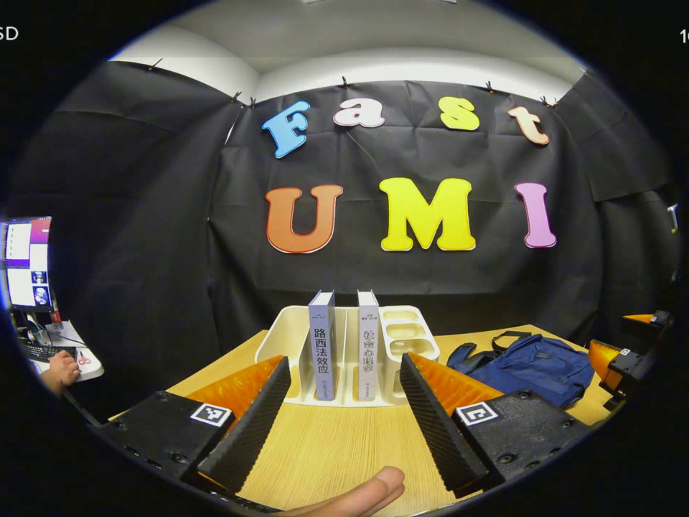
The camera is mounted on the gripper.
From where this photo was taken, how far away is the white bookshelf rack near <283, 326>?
Around 20.3 in.

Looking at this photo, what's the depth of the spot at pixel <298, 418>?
Roughly 11.7 in from the viewpoint.

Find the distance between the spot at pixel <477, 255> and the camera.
It's 27.0 in away.

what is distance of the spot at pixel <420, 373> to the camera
The depth is 4.3 in.

